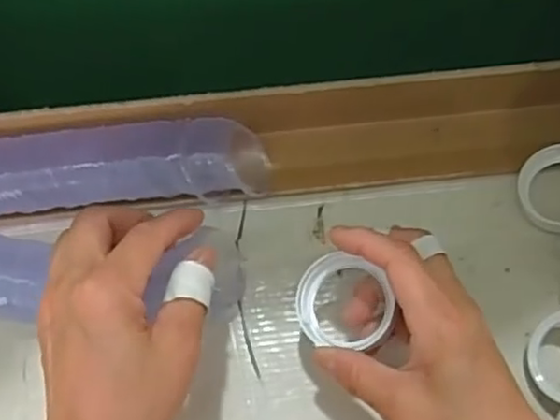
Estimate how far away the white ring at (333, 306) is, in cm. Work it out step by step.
Edge pixels: (295, 302), (396, 302)
Actual size ≈ 5.4 cm
Size in pixels = 396 - 295 = 101 px
Focal length ≈ 660 px
Distance = focal length * actual size / size in pixels = 660 * 5.4 / 101 = 35.3 cm
